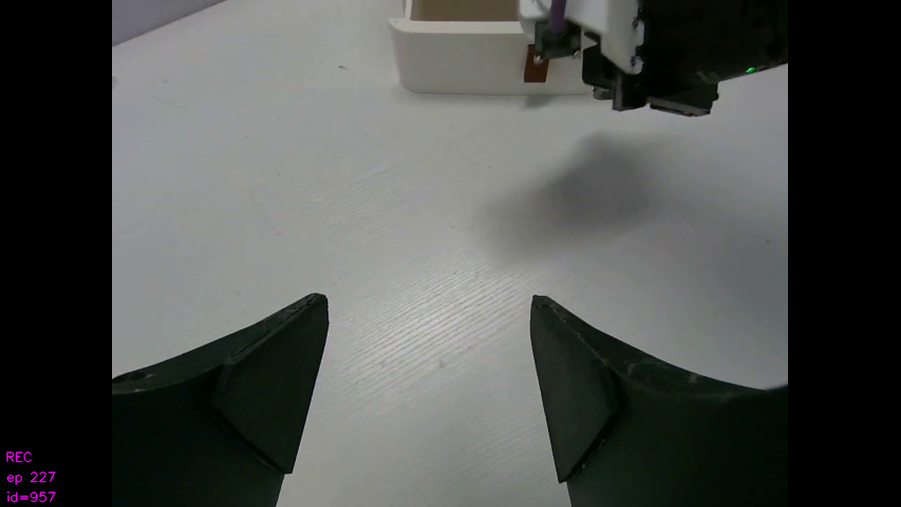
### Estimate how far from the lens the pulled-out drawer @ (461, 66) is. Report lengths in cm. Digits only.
39.1

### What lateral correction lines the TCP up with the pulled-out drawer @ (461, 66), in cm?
2.1 to the right

